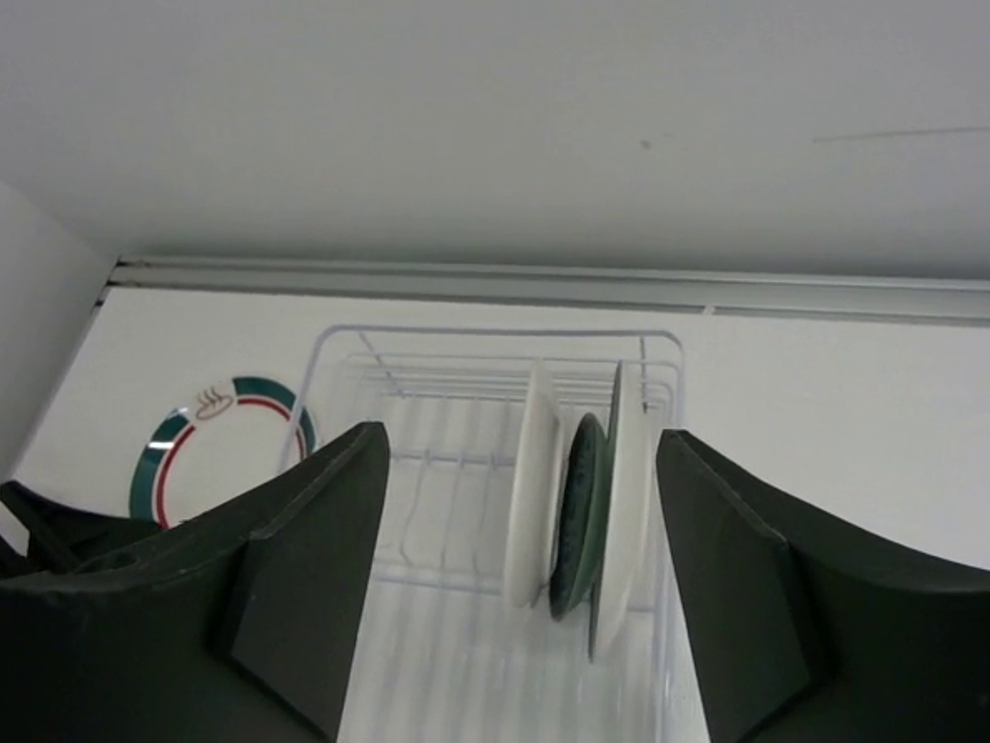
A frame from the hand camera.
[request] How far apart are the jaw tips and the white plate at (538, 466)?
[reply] About 25.5 cm from the white plate at (538, 466).
